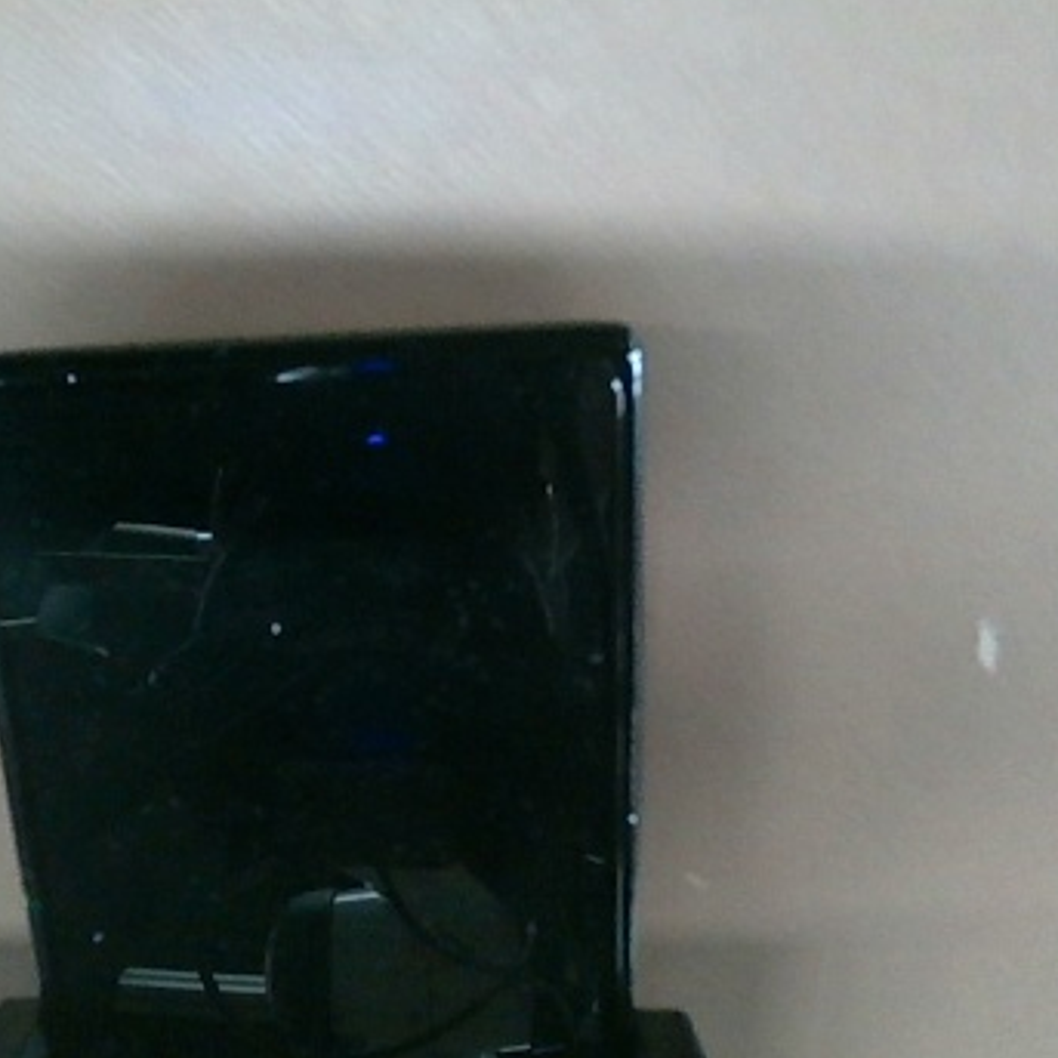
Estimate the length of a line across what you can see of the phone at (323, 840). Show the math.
Real size ≈ 6.8 cm
Edges: (16, 840), (630, 840)
Apparent size = 630 − 16 = 614 px
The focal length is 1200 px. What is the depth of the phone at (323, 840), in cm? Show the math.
Distance = focal length × real size ÷ apparent size = 1200 × 6.8 ÷ 614 = 13.3 cm
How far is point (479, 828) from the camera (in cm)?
12.9
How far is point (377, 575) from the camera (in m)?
0.121
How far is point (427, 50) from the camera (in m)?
0.121
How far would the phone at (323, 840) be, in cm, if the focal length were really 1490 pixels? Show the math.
Distance = focal length × real size ÷ apparent size = 1490 × 6.8 ÷ 614 = 16.5 cm
